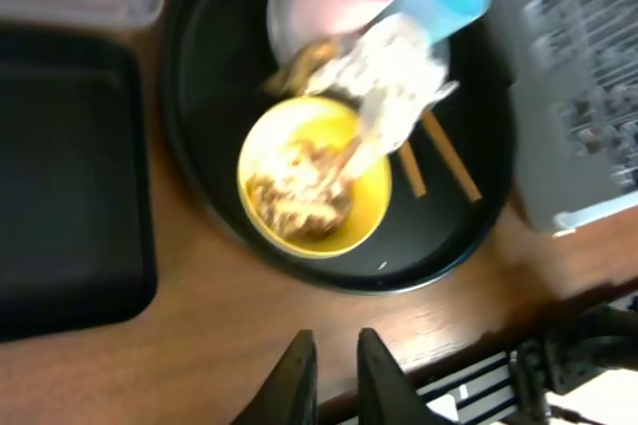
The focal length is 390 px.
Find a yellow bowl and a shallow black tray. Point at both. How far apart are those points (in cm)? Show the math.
Yellow bowl: pixel (314, 176), depth ≈ 32.4 cm
Shallow black tray: pixel (44, 176), depth ≈ 25.1 cm
Offset across the image ≈ 17.4 cm
Depth offset = 32.4 - 25.1 = 7.3 cm
Total distance = sqrt(offset across the image^2 + depth offset^2) = sqrt(17.4^2 + 7.3^2) = 18.9 cm
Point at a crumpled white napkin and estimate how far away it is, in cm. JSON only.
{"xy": [400, 69], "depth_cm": 30.8}
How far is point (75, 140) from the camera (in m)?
0.26
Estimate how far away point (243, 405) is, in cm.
28.7
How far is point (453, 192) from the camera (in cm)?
39.7
